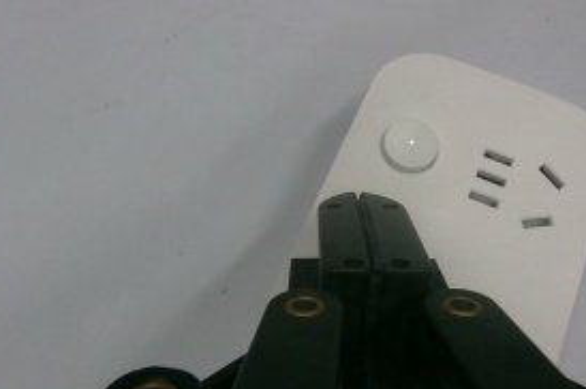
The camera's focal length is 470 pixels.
Find a round button. Give the pixel, then the depth in metres. If something is missing from the image, reply not visible. -> 407,146, 0.123 metres
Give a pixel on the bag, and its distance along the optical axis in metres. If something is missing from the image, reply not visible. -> not visible
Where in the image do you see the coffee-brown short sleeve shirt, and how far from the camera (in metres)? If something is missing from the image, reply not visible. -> not visible
